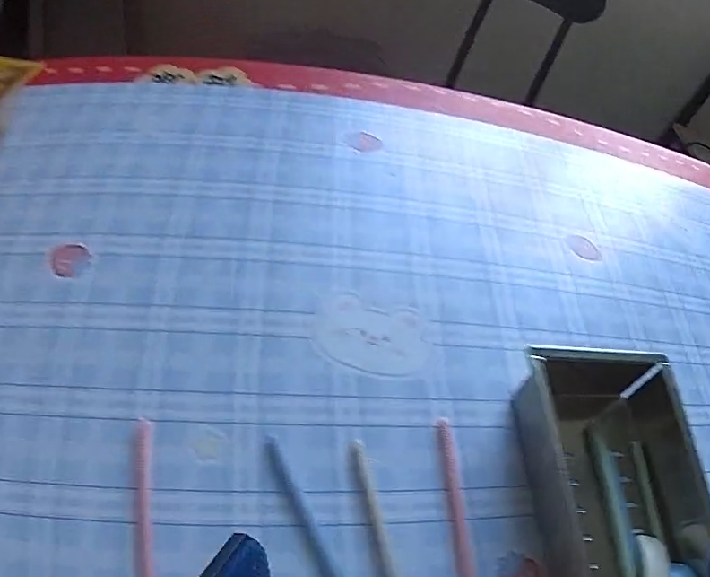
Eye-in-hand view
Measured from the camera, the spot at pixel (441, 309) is 327 mm away.
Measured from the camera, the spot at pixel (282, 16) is 1088 mm away.
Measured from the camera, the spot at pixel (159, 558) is 215 mm away.
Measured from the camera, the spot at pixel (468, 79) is 1210 mm away.
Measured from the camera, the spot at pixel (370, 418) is 275 mm away.
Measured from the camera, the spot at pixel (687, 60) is 1144 mm away.
